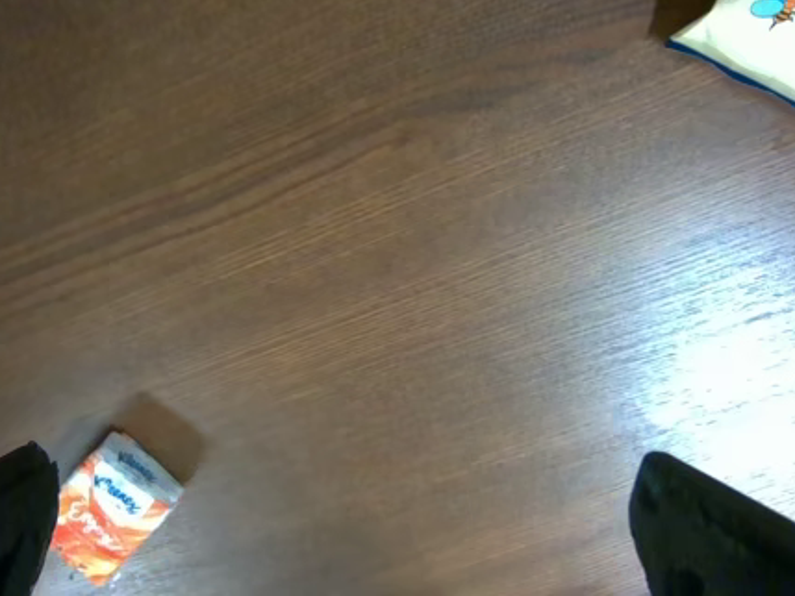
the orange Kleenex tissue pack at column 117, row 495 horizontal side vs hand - left
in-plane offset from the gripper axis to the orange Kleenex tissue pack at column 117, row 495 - left by 0.126 m and down by 0.186 m
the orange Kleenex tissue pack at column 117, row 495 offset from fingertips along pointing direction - 0.177 m
